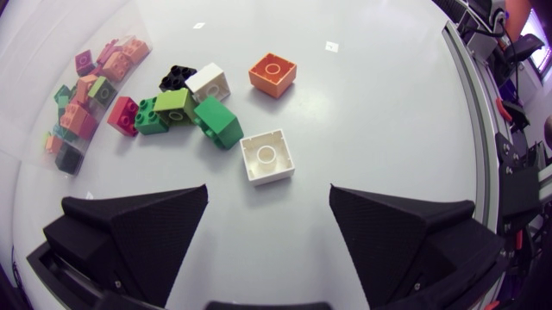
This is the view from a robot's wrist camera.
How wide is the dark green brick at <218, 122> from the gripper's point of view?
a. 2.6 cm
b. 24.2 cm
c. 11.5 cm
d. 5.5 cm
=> a
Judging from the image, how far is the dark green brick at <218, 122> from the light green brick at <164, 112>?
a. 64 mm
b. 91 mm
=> a
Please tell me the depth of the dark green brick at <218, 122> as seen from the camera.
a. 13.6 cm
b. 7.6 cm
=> a
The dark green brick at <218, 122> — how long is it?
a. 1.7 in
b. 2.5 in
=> a
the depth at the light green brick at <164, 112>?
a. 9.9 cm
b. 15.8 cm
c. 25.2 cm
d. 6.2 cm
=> b
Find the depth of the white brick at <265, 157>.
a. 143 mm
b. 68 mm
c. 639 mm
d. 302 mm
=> a
